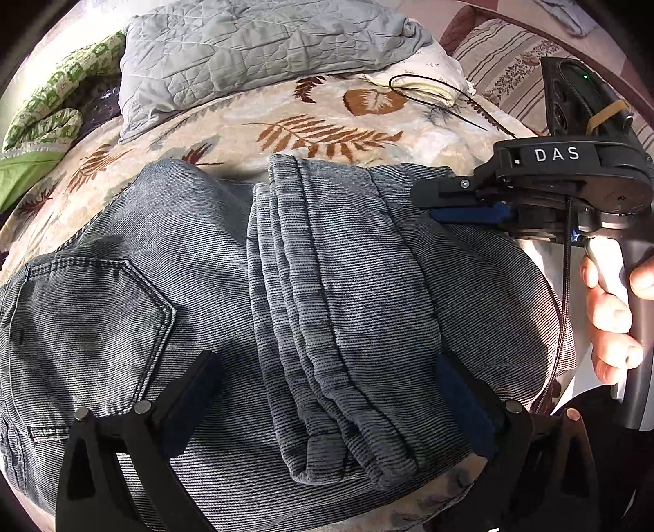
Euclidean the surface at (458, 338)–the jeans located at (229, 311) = 0.110 metres
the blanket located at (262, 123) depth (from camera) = 0.262 metres
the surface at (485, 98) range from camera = 0.409 metres
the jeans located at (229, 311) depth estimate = 0.116 metres
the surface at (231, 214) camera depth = 0.135 metres
